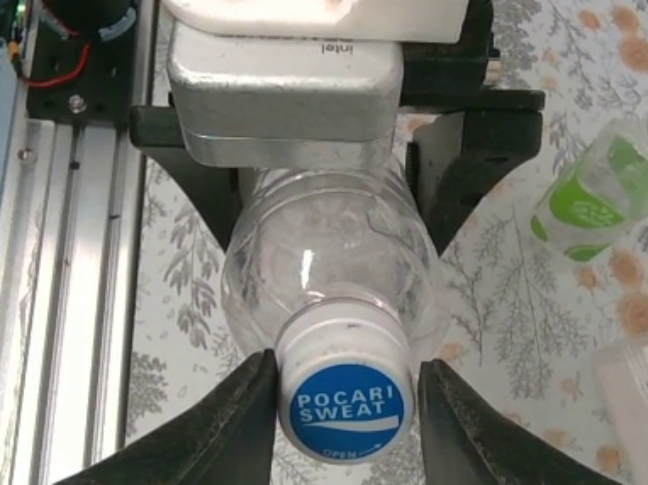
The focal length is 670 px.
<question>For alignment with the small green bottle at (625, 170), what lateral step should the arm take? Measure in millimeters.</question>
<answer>Centering the tool tip on the small green bottle at (625, 170) calls for a sideways translation of 168 mm right.</answer>
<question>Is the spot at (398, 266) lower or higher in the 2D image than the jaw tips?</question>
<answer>In the 2D image, the spot at (398, 266) appears higher than the jaw tips.</answer>
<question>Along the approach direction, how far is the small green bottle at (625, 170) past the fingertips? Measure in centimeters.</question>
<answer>Projected onto the approach axis, the distance from the fingertips to the small green bottle at (625, 170) comes to 24 cm.</answer>
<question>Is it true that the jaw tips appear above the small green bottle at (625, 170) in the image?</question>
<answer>No.</answer>
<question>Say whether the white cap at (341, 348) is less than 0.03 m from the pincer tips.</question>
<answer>Yes.</answer>
